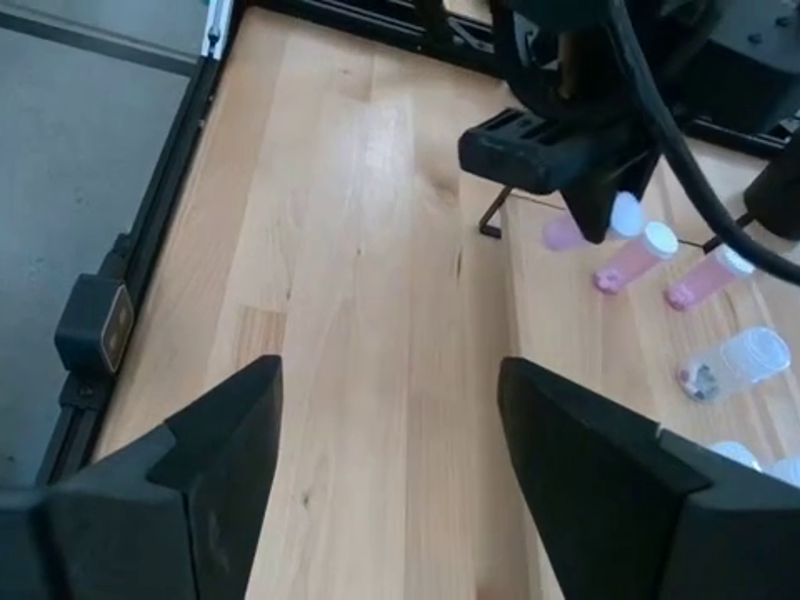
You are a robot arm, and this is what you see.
Which vertical edge of the picture, right or left, is nearest to the white cap near column 625, row 219? -> right
Which direction, left or right, would you tug the white cap near column 625, row 219 to get it farther from the middle of the image? -> right
If this photo were cropped to just its right half, would most of the pink bottle near column 650, row 249 survive the crop? -> yes
